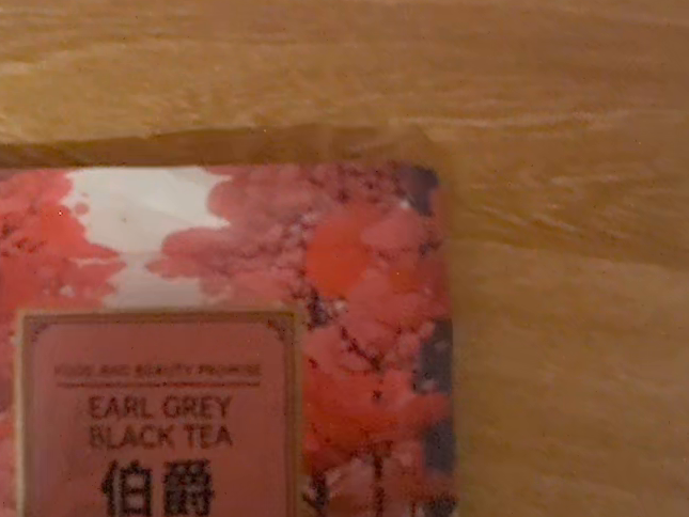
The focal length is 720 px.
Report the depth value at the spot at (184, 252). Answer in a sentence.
The picture puts the spot at (184, 252) at a depth of 89 mm.
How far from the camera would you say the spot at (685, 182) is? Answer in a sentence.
The distance from the camera to the spot at (685, 182) is 115 mm.
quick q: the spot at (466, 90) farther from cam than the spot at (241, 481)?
yes
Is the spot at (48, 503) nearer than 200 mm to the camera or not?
yes
